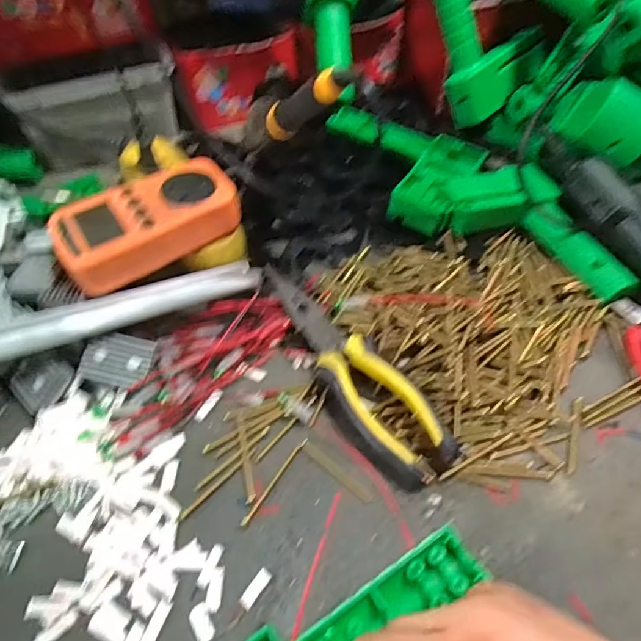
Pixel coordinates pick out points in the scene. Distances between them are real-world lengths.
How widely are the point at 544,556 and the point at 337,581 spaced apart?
0.381 feet

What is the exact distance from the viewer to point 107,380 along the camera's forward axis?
33.0cm

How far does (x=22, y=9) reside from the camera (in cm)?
44.9

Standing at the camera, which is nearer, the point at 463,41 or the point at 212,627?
the point at 212,627

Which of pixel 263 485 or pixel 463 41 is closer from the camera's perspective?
pixel 263 485

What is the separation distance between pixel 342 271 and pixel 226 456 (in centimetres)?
16.9

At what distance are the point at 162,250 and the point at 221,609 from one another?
9.02 inches

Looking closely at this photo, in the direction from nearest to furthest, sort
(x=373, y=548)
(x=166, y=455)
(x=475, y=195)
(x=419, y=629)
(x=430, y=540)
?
(x=419, y=629) → (x=430, y=540) → (x=373, y=548) → (x=166, y=455) → (x=475, y=195)

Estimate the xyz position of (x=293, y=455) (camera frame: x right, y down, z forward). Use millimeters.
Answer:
(-17, 87, 307)

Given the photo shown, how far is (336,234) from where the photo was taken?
43.4cm

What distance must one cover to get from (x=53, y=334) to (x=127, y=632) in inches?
7.02

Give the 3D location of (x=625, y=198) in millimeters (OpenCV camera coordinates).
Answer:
(242, -97, 379)

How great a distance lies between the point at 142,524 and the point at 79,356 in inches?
4.87

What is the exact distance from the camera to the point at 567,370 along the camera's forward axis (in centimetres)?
33.2

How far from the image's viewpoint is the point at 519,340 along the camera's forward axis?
1.116 ft

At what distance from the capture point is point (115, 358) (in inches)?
12.94

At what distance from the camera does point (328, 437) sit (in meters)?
0.310

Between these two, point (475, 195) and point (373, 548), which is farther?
point (475, 195)

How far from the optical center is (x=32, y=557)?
0.266m

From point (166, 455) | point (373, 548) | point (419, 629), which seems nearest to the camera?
point (419, 629)

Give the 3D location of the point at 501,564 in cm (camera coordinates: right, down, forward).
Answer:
(9.9, 13.4, 26.2)

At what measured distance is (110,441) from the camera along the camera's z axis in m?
0.308

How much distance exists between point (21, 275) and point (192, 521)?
0.219 m
